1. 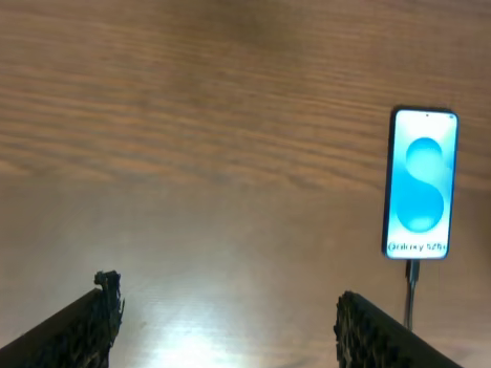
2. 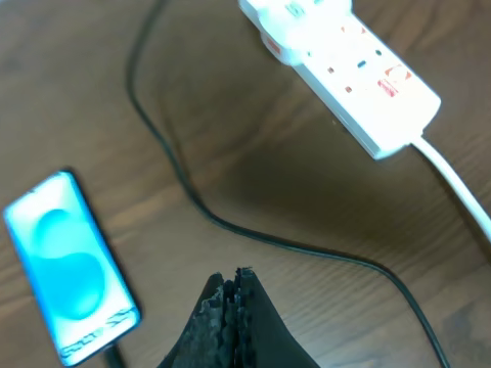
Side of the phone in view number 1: right.
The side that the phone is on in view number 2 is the left.
